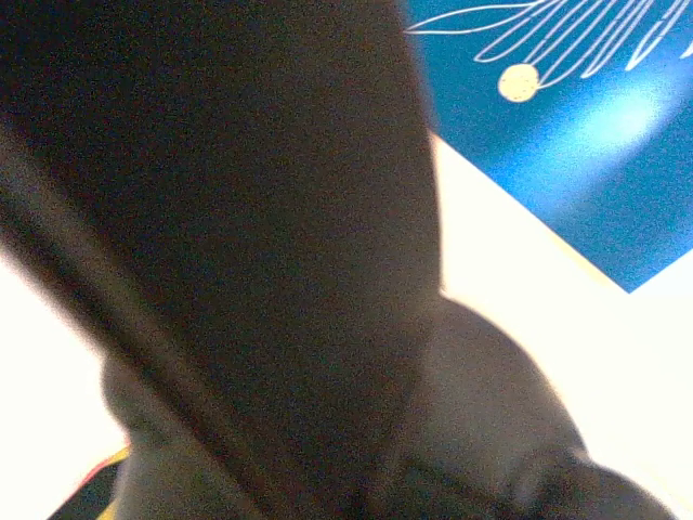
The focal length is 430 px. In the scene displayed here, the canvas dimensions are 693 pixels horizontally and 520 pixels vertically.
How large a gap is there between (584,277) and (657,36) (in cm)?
22.9

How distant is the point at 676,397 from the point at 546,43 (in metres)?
0.391

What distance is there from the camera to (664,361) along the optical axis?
1.455ft

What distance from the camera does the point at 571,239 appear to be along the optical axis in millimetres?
442

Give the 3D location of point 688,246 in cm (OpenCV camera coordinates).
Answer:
(32.8, -1.3, 40.2)

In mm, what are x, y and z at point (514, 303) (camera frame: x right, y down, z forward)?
(196, 51, 489)

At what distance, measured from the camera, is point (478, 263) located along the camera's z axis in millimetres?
491

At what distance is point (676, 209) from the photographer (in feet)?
1.301

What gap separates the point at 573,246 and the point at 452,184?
142 mm

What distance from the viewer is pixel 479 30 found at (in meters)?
0.415

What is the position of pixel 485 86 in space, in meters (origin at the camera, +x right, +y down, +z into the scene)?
(0.143, -0.176, 0.428)

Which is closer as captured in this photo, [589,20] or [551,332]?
[589,20]

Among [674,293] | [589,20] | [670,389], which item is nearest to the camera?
[589,20]

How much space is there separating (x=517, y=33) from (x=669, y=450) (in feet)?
1.568

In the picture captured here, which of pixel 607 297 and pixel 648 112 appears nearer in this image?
pixel 648 112

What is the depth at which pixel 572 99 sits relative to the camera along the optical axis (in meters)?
0.402

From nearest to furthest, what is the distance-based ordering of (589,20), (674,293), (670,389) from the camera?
(589,20), (674,293), (670,389)

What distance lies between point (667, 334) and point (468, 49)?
0.356 m

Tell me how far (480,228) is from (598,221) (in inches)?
4.56

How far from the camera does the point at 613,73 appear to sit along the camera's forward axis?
38.3cm

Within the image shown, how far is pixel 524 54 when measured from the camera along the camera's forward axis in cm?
40.7

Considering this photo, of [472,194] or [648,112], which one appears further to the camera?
[472,194]

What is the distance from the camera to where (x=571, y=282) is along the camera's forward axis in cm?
45.6
